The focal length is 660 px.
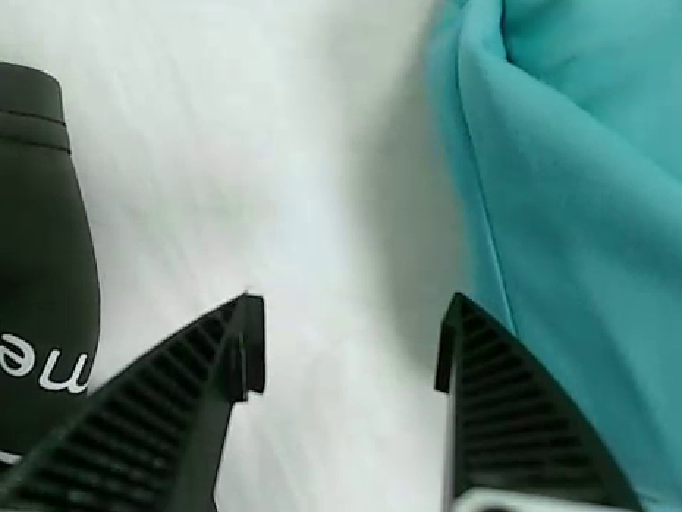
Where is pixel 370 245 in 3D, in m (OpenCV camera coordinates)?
(0.008, -0.003, 0.187)

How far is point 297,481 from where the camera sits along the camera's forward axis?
0.207 metres

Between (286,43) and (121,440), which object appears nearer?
(121,440)

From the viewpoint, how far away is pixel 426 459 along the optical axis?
202 mm

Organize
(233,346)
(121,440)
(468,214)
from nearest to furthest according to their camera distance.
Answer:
(121,440)
(233,346)
(468,214)

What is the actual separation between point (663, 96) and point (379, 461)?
126mm

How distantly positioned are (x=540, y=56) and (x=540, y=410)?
10.0cm

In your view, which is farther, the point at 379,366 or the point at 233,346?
the point at 379,366

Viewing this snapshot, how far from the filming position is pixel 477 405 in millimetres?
100

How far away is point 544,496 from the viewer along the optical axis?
0.084 meters

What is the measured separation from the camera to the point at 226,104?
0.587 feet

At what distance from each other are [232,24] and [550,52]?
8.2 centimetres

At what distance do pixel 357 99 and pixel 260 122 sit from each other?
2.7 cm

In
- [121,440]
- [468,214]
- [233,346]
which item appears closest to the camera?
[121,440]

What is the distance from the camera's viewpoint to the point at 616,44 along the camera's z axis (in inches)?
6.45

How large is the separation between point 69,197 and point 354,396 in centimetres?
9.9

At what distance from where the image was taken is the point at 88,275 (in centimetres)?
18.4

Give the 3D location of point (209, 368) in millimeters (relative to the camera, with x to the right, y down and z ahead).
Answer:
(-22, 19, 109)

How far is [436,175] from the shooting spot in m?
0.180

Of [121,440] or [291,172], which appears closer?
[121,440]

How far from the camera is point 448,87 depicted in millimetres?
163

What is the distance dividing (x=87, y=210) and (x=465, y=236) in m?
0.109

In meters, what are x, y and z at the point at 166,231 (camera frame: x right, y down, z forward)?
(-0.051, -0.007, 0.189)
